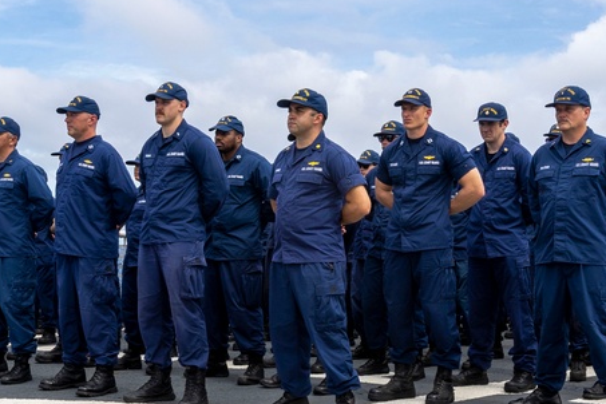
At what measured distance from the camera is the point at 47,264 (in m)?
11.4

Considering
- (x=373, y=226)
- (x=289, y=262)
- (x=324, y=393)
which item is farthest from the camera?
(x=373, y=226)

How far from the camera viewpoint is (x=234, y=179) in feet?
29.7

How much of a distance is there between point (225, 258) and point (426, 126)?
2372 mm

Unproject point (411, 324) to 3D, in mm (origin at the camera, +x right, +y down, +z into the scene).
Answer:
(748, 846, 7296)

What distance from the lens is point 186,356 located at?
7018 millimetres

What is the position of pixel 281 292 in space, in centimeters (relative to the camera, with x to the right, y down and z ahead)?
(-13, 56, 650)

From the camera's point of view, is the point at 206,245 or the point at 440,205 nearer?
the point at 440,205

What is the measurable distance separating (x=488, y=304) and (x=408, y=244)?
1676 millimetres

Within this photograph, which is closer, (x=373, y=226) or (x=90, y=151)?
(x=90, y=151)

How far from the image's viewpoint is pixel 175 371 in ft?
31.0

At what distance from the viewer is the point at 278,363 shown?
6514 mm

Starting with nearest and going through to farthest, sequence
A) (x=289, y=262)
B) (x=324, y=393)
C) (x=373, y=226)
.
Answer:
(x=289, y=262), (x=324, y=393), (x=373, y=226)

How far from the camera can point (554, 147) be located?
7071 mm

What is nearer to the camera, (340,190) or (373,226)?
(340,190)

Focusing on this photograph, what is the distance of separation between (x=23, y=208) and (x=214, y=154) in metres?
2.04

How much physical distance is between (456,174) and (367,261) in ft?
7.29

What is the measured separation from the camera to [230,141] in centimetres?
922

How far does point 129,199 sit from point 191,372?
1568 millimetres

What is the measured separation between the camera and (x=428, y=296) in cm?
708

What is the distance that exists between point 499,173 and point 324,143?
260 centimetres

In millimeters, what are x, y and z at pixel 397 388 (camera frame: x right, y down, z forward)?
(658, 1294, 7328)

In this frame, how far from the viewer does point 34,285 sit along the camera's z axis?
325 inches
